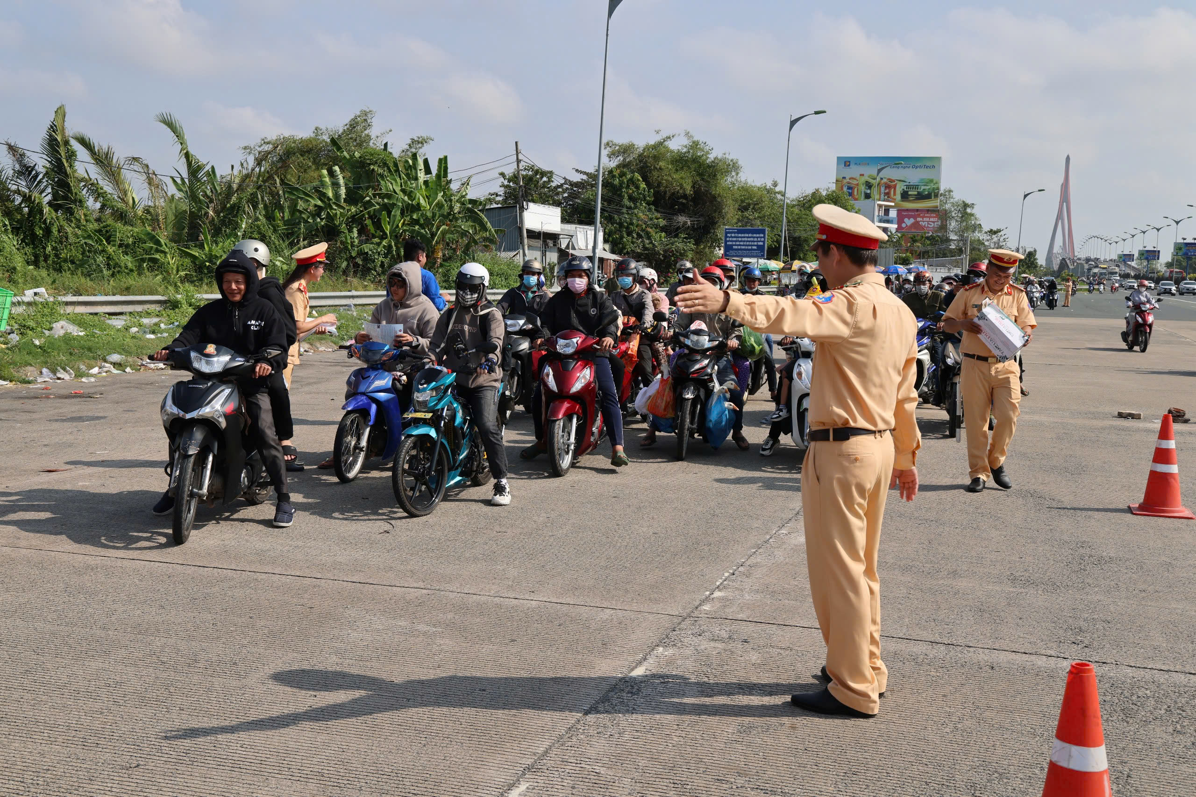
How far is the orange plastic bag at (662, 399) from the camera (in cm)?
975.0
